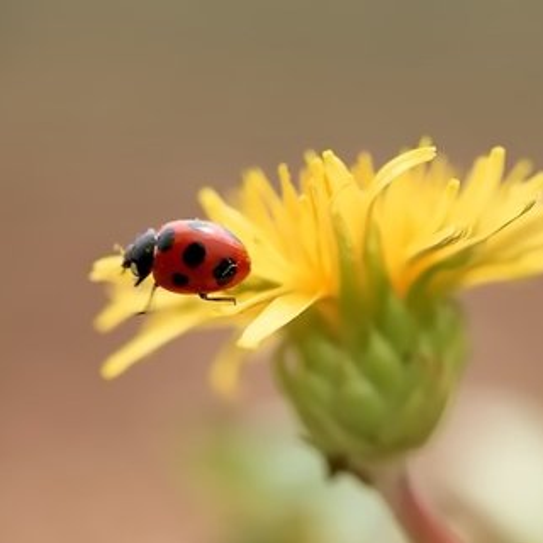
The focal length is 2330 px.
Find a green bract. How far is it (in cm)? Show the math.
Pixel: (374, 377)
Opposite edges: (299, 413), (464, 333)
Apparent span = √((464 − 299)² + (413 − 333)²) = 183 px
Physical span ≈ 1.1 cm
Depth = focal length × physical span / apparent span = 2330 × 1.1 / 183 = 14.0 cm
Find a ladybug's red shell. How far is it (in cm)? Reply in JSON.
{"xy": [197, 258], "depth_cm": 13.4}
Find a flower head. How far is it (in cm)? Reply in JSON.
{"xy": [360, 245], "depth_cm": 13.9}
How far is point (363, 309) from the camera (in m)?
0.142
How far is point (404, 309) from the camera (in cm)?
14.2
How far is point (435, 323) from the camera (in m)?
0.144
